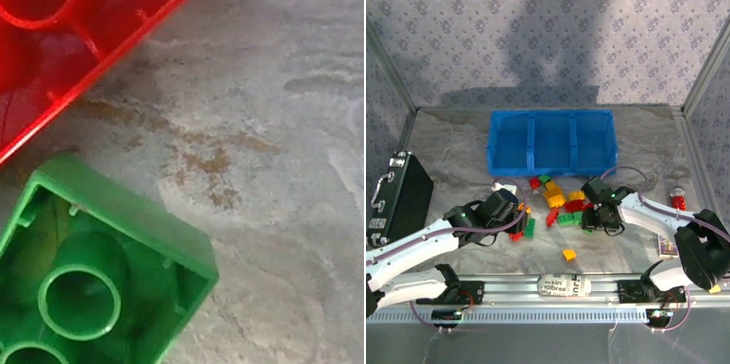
What distance is the upturned red brick at (51, 26) from the camera at? A rough figure will do.
3 inches
Given 7 inches, is the spot at (8, 84) nearer the camera than that? Write 1 for yes and 0 for no.
1
Say the depth of the upturned green brick at (65, 344). A rough figure will do.
3 inches
From this vantage point, how far off is the spot at (21, 65)? A rough figure will do.
3 inches
Please tell me the depth of the spot at (320, 3) as seen from the camera. A rough figure will do.
4 inches
How far are the upturned red brick at (51, 26) and the upturned green brick at (65, 344) from each other? A rough figure will do.
2 inches
